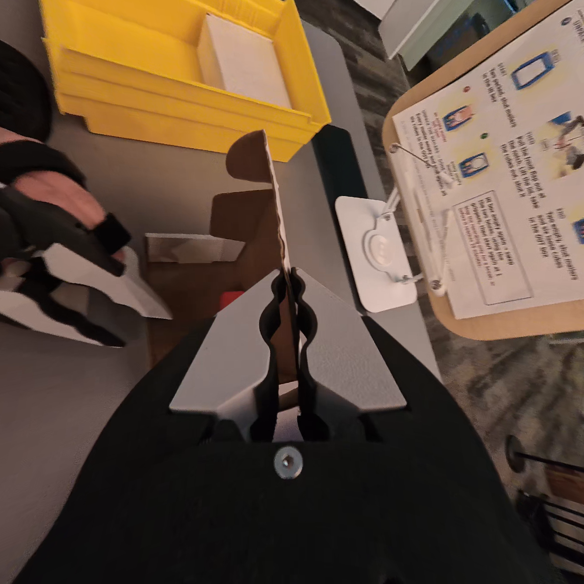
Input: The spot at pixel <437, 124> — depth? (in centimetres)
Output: 31 centimetres
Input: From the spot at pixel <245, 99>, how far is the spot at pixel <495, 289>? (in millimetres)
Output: 351 millimetres
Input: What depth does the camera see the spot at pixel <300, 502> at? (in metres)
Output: 0.04 metres
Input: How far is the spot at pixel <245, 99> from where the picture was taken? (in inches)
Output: 11 inches
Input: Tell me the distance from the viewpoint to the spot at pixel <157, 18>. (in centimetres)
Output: 33 centimetres
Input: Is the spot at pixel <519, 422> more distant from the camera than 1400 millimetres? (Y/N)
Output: Y
